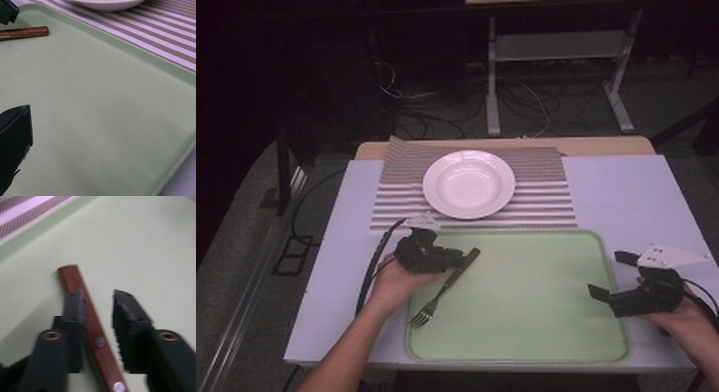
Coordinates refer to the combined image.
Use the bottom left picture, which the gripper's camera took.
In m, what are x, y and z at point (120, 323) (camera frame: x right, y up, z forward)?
(0.010, -0.013, 0.088)

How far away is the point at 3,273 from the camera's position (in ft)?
0.419

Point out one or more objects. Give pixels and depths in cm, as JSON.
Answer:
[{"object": "wooden handle", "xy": [92, 327], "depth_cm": 10.5}]

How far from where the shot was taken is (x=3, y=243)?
12.9 centimetres

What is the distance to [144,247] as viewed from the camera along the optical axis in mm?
201

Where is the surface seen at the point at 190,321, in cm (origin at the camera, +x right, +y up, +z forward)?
(7.9, -2.4, 17.0)

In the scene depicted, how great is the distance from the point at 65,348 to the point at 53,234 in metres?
0.126

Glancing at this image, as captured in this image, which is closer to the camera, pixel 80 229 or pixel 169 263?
pixel 80 229

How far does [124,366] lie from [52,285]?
0.263 feet

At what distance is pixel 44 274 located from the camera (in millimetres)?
140

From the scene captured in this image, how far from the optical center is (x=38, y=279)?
5.34 inches

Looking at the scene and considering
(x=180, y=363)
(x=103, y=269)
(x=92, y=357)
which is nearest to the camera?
(x=180, y=363)

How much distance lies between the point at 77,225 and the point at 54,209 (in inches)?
1.01

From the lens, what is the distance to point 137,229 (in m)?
0.212

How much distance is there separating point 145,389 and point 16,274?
0.117m

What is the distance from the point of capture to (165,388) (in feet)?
0.205

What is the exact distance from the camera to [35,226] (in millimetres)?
150

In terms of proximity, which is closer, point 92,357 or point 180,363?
point 180,363
